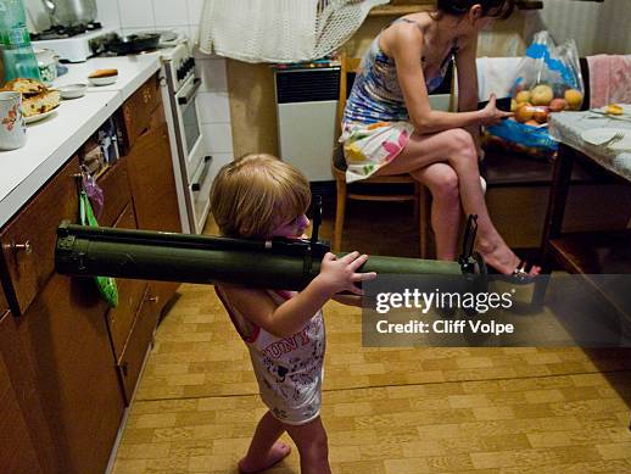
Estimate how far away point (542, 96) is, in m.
2.160
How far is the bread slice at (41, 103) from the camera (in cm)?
127.5
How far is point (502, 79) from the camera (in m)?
2.287
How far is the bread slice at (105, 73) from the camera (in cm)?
168.8
